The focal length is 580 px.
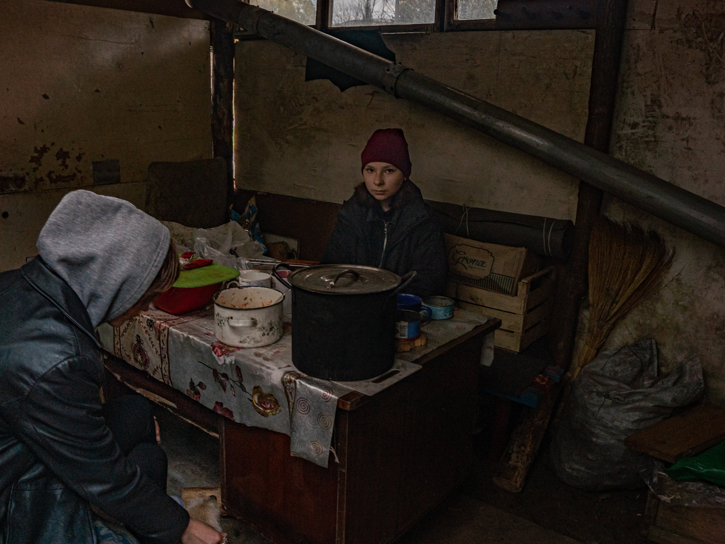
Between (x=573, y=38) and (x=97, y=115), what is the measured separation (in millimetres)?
3254

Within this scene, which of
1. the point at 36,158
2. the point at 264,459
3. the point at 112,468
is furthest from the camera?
the point at 36,158

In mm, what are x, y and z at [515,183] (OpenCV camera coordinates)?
(948, -552, 3664)

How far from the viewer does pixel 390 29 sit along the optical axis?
4.06 meters

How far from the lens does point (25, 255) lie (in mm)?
4022

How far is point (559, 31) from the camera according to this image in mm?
3377

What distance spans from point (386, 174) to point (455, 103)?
27.8 inches

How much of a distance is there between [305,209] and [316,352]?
2.89 meters

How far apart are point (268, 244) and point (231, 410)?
289 centimetres

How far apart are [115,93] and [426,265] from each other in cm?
280

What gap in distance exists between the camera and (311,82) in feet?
14.8

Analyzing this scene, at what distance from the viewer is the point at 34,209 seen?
13.0 ft

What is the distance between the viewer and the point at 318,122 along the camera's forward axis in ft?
14.8

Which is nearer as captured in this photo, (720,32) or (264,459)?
(264,459)

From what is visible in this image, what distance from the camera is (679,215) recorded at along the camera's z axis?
287 cm

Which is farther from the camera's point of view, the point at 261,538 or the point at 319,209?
the point at 319,209

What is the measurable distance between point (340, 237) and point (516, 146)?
3.64 feet

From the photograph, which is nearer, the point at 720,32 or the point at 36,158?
the point at 720,32

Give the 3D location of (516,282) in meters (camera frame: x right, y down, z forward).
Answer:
(0.89, 0.06, 3.38)

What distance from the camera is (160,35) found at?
4.48 meters

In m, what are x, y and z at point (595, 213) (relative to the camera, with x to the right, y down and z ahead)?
(1.35, -0.34, 3.42)

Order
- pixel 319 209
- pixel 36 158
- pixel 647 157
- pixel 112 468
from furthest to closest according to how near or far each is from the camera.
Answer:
1. pixel 319 209
2. pixel 36 158
3. pixel 647 157
4. pixel 112 468

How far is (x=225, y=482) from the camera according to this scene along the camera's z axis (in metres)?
2.53
